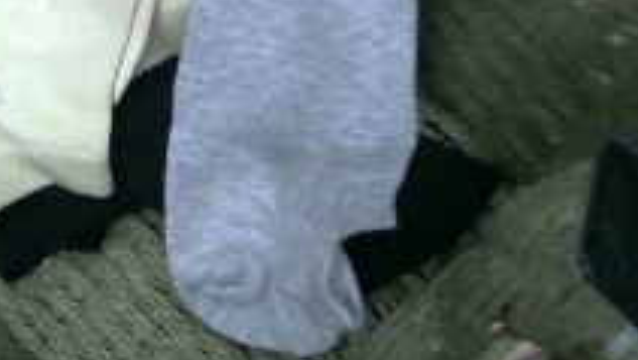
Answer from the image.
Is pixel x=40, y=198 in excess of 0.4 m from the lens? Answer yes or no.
no
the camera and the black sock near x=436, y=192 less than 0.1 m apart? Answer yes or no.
no
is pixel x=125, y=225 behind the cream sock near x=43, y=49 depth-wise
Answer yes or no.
yes
